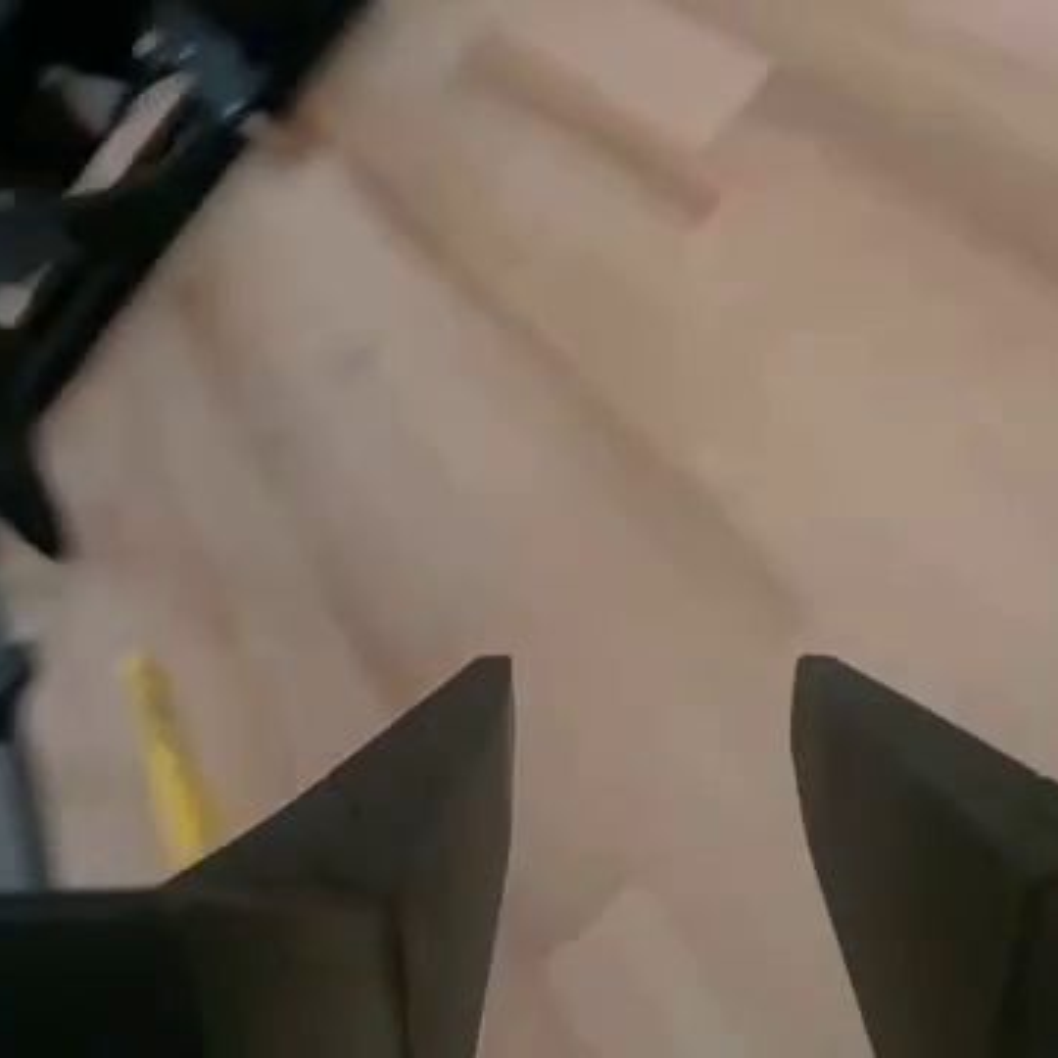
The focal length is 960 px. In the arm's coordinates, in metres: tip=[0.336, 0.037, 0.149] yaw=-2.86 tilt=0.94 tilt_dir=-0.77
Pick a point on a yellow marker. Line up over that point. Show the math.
Yellow marker: pixel (177, 794)
Going straight down, the gripper lands at: (988, 835)
Offset right in the picture ≈ -0.316 m
Offset up in the picture ≈ 0.035 m
Picture right, in the arm's axes = (cos(yaw), sin(yaw)) = (cos(-2.86), sin(-2.86)) = (-0.961, -0.278)
Picture up, in the arm's axes = (-sin(yaw), cos(yaw)) = (0.278, -0.961)
Move = offset right * picture right + offset up * picture up = -0.316 * (-0.961, -0.278) + 0.035 * (0.278, -0.961) = (0.313, 0.054) m
Target = tip + move = (0.336, 0.037) + (0.313, 0.054) = (0.649, 0.091) m
Distance to move = sqrt(0.313^2 + 0.054^2) = 0.318 m
Lined up to begin with (within 0.02 m)? 0.318 >= 0.02, so no
